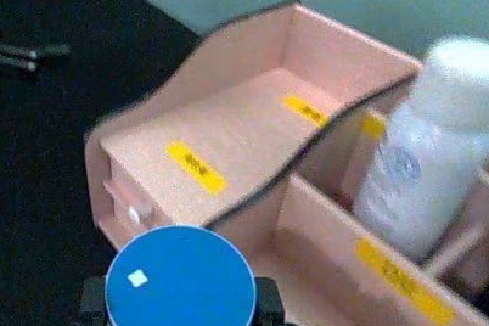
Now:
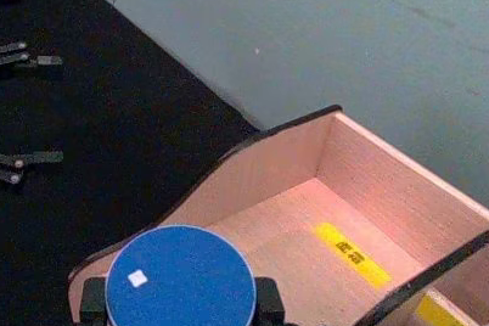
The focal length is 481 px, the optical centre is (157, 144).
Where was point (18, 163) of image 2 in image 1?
[33, 55]
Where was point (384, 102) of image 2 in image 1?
[337, 9]
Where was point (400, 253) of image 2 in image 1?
hidden
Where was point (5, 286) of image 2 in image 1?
[19, 179]
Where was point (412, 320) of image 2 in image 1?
[358, 140]
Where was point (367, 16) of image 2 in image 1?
out of view
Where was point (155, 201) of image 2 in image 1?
hidden
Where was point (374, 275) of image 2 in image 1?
hidden
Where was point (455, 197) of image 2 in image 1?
[389, 52]
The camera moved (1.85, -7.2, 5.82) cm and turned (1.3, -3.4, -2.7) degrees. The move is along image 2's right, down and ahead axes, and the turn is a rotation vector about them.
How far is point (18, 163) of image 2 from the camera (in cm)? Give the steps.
Same point in image 1: (33, 55)
Lens distortion: small
Corrected for the turn = (33, 55) rotated by (-1.3, 3.4, 2.7) degrees = (67, 62)
Shift in y = 62 − 163 = -101 px
Pixels from centre = 62 − 144 = -82 px
Depth = (focal length × move down − pixels from centre × move ahead) ÷ shift = (481 × (-7.2) − (-82) × 5.82) ÷ (-101) = (-3463.2 − (-477.24)) ÷ (-101) = -2985.96 ÷ (-101) = 29.6 cm
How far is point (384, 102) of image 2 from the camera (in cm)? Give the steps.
Same point in image 1: (337, 9)
Lens distortion: small
Corrected for the turn = (337, 9) rotated by (-1.3, 3.4, 2.7) degrees = (375, 27)
Shift in y = 27 − 102 = -75 px
Pixels from centre = 27 − 144 = -117 px
Depth = (focal length × move down − pixels from centre × move ahead) ÷ shift = (481 × (-7.2) − (-117) × 5.82) ÷ (-75) = (-3463.2 − (-680.94)) ÷ (-75) = -2782.26 ÷ (-75) = 37.1 cm
